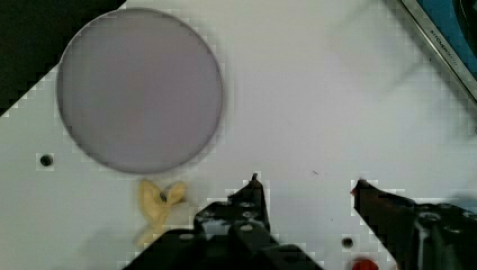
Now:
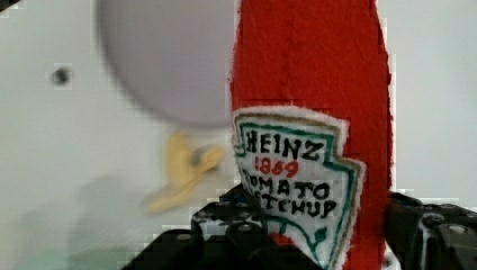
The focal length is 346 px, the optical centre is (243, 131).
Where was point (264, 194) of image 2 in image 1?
moved
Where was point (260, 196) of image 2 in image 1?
moved
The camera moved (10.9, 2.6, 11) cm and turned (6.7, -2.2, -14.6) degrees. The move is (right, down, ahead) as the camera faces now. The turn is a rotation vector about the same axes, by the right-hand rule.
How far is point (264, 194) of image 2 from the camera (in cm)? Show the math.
Same point in image 1: it moved, so can't triangulate
Depth ≈ 12.9 cm
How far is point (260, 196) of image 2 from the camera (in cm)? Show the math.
Same point in image 1: it moved, so can't triangulate
Depth ≈ 13.0 cm
